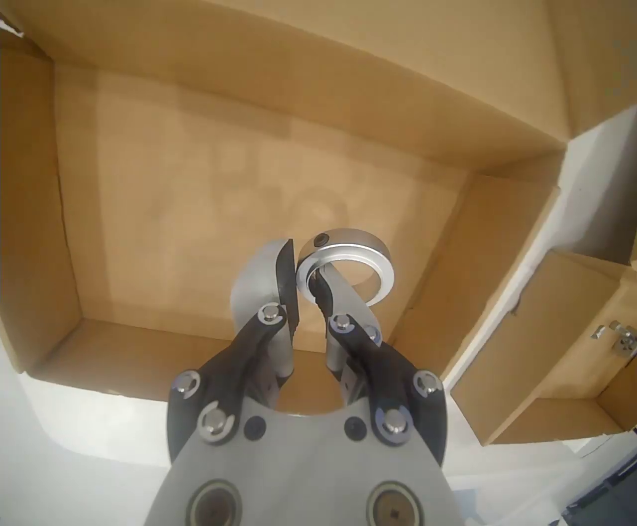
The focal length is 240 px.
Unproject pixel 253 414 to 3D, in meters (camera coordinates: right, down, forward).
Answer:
(-0.015, 0.041, 0.062)

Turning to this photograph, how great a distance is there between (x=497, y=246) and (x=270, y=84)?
6.92 inches

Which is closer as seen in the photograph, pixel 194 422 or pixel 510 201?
pixel 194 422

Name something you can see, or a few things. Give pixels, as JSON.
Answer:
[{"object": "metal ring", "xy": [349, 237]}]

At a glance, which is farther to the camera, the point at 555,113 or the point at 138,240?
the point at 138,240

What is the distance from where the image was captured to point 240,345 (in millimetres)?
84

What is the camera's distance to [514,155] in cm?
14.2

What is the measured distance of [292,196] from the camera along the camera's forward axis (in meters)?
0.185

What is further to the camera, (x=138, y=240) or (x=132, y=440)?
(x=132, y=440)

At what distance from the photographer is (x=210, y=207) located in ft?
0.602

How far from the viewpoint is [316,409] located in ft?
0.643

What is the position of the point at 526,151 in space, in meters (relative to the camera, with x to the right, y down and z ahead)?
(0.131, -0.066, 0.133)

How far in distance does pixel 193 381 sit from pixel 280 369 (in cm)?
3.5

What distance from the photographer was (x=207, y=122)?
6.29 inches

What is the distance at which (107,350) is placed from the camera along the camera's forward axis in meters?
0.194

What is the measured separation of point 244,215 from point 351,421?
0.162 m

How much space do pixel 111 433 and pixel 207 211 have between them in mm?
329

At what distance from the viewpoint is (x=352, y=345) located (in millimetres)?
85
